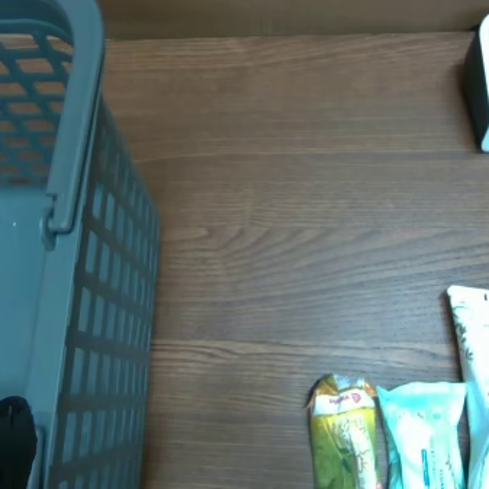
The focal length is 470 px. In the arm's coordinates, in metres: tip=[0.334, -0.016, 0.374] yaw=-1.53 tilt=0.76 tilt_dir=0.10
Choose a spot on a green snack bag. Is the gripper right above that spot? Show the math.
Green snack bag: at (341, 404)
Going straight down, the gripper lands at: (292, 409)
Offset right in the image ≈ 0.044 m
Offset up in the image ≈ 0.006 m
Image right, in the arm's axes = (cos(yaw), sin(yaw)) = (cos(-1.53), sin(-1.53)) = (0.041, -0.999)
Image up, in the arm's axes = (-sin(yaw), cos(yaw)) = (0.999, 0.041)
Move = offset right × image right + offset up × image up = 0.044 × (0.041, -0.999) + 0.006 × (0.999, 0.041) = (0.008, -0.044) m
Target = tip + move = (0.334, -0.016) + (0.008, -0.044) = (0.342, -0.060) m
Distance to move = √(0.008² + (-0.044)²) = 0.045 m
Lined up (within 0.02 m)? 0.045 ≥ 0.02, so no
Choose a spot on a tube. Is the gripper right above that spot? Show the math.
Tube: at (486, 309)
Going straight down, the gripper lands at: (292, 409)
Offset right in the image ≈ 0.187 m
Offset up in the image ≈ 0.094 m
Image right, in the arm's axes = (cos(yaw), sin(yaw)) = (cos(-1.53), sin(-1.53)) = (0.041, -0.999)
Image up, in the arm's axes = (-sin(yaw), cos(yaw)) = (0.999, 0.041)
Move = offset right × image right + offset up × image up = 0.187 × (0.041, -0.999) + 0.094 × (0.999, 0.041) = (0.102, -0.183) m
Target = tip + move = (0.334, -0.016) + (0.102, -0.183) = (0.436, -0.199) m
Distance to move = √(0.102² + (-0.183)²) = 0.210 m
Lined up (within 0.02 m)? 0.210 ≥ 0.02, so no
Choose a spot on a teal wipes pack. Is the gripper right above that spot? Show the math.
Teal wipes pack: at (422, 407)
Going straight down, the gripper lands at: (292, 409)
Offset right in the image ≈ 0.119 m
Offset up in the image ≈ 0.004 m
Image right, in the arm's axes = (cos(yaw), sin(yaw)) = (cos(-1.53), sin(-1.53)) = (0.041, -0.999)
Image up, in the arm's axes = (-sin(yaw), cos(yaw)) = (0.999, 0.041)
Move = offset right × image right + offset up × image up = 0.119 × (0.041, -0.999) + 0.004 × (0.999, 0.041) = (0.009, -0.119) m
Target = tip + move = (0.334, -0.016) + (0.009, -0.119) = (0.343, -0.135) m
Distance to move = √(0.009² + (-0.119)²) = 0.119 m
Lined up (within 0.02 m)? 0.119 ≥ 0.02, so no
